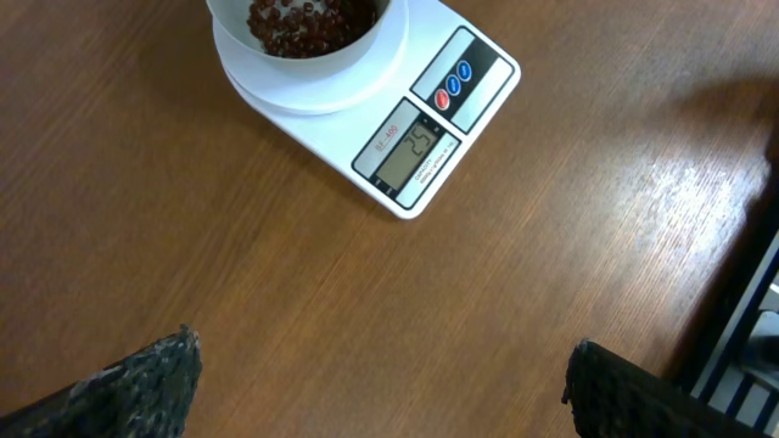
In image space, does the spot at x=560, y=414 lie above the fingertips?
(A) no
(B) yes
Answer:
(A) no
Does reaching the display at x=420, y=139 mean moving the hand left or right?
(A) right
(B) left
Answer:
(A) right
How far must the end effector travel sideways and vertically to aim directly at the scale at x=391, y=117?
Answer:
right by 0.1cm / up by 1.1cm
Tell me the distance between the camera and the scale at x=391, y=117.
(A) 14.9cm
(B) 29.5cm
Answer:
(B) 29.5cm
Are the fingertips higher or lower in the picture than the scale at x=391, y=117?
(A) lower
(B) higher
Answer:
(A) lower
